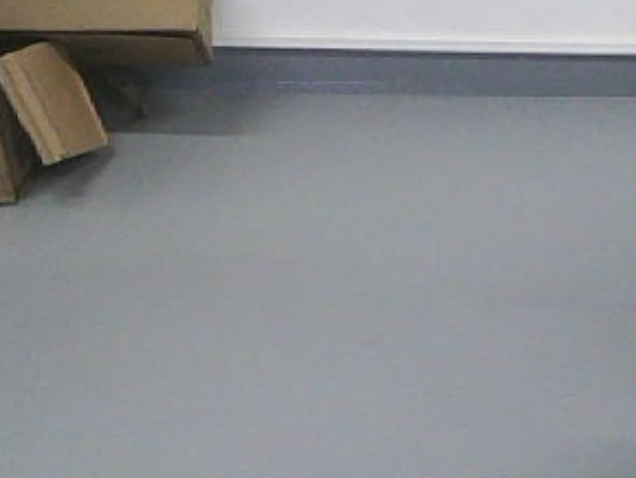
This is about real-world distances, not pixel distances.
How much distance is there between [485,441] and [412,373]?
0.609 feet

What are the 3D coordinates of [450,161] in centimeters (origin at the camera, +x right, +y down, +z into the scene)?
(27.4, -16.1, 227.1)

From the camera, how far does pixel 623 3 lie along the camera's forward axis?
2.429 metres

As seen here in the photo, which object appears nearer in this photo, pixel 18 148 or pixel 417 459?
pixel 417 459

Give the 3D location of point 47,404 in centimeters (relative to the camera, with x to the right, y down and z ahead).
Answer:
(-39.2, 24.1, 160.4)

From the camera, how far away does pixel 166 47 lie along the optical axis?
7.339ft

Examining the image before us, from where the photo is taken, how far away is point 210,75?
258.8 centimetres

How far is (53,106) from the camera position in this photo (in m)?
2.142

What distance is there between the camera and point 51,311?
181.3 cm

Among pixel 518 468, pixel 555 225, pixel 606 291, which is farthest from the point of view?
pixel 555 225

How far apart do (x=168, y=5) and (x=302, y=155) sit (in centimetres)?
40.3

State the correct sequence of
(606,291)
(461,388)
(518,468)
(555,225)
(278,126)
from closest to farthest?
(518,468), (461,388), (606,291), (555,225), (278,126)

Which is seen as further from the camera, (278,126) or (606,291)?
(278,126)

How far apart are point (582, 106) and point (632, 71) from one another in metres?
0.147

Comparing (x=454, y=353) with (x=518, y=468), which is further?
(x=454, y=353)

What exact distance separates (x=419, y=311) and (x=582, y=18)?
1000 mm

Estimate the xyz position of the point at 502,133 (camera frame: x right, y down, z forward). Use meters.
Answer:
(0.406, -0.233, 2.395)

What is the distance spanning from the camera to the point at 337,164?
7.468 ft

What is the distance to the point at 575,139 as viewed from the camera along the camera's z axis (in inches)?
92.87

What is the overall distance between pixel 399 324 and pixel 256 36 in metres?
1.014

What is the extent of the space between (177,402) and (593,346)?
25.69 inches

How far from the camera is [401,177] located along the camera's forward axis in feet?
7.267

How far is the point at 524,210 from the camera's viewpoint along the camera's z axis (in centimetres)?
209.3
